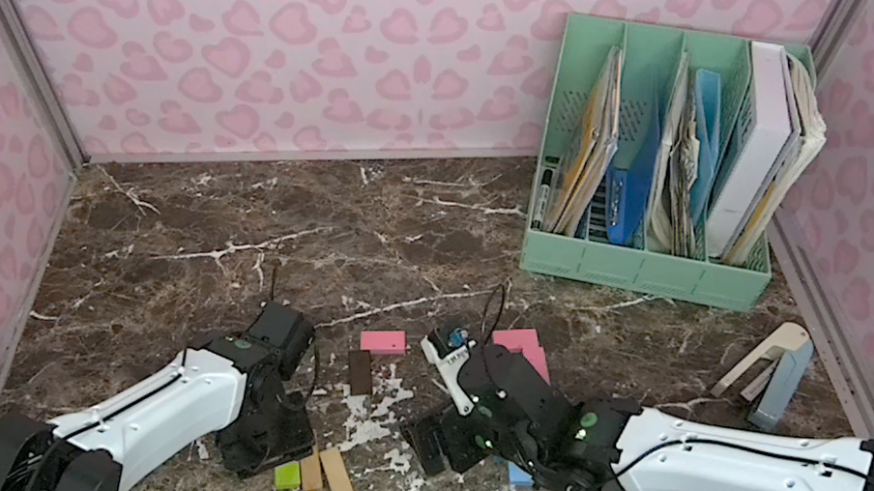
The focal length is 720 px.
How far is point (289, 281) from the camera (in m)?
1.083
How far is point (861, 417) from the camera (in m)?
0.956
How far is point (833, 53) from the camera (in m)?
1.082
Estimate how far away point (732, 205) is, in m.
0.993
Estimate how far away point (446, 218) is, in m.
1.151
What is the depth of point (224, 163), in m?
1.242
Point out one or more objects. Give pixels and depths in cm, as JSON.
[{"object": "dark brown block", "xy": [361, 361], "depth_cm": 97.4}, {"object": "green desktop file organizer", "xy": [661, 157], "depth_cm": 93.3}, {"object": "wooden block tilted", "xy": [340, 484], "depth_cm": 87.2}, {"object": "white binder folder", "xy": [769, 137], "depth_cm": 89.8}, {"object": "blue mesh folder", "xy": [626, 186], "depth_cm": 117.5}, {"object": "beige blue stapler", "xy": [787, 348], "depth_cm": 95.6}]
